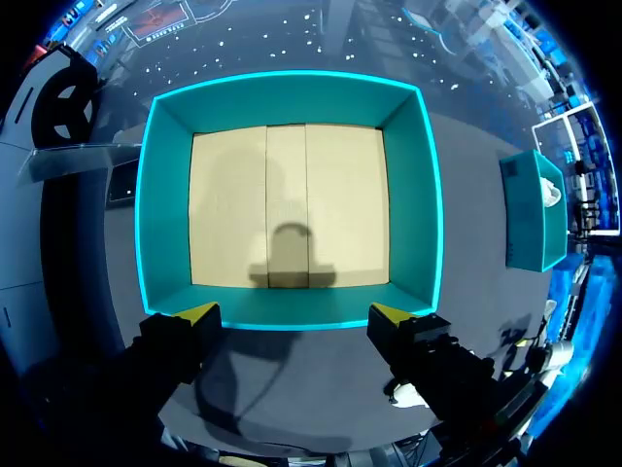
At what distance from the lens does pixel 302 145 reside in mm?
328

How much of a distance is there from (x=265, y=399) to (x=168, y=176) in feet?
1.568

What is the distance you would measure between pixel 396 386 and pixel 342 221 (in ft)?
1.337

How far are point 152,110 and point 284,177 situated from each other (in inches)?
9.44

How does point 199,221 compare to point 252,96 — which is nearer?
point 252,96

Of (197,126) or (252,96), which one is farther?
(197,126)

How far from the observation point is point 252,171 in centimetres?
32.7

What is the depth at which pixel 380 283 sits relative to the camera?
33.7cm

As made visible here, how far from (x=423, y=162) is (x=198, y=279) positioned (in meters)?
0.399

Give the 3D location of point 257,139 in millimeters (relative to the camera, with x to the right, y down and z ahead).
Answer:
(-81, -161, 325)

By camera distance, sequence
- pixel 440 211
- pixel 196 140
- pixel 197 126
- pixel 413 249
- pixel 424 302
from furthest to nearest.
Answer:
pixel 196 140
pixel 197 126
pixel 413 249
pixel 424 302
pixel 440 211

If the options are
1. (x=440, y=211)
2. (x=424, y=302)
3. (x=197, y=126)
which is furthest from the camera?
(x=197, y=126)

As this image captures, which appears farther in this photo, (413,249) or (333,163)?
(333,163)

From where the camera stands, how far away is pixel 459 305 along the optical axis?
1.157ft

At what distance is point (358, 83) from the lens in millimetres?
207

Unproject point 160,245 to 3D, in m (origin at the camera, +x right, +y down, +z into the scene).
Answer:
(-0.203, 0.018, 0.241)

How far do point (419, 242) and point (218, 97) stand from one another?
340 mm

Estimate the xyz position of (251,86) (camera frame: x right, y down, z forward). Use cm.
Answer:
(-6.8, -18.9, 21.0)

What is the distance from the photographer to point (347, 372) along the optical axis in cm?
34.5

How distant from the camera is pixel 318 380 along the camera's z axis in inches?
13.51

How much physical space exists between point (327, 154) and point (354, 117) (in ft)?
0.269

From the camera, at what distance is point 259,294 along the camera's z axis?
0.976ft

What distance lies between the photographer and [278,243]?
332 millimetres
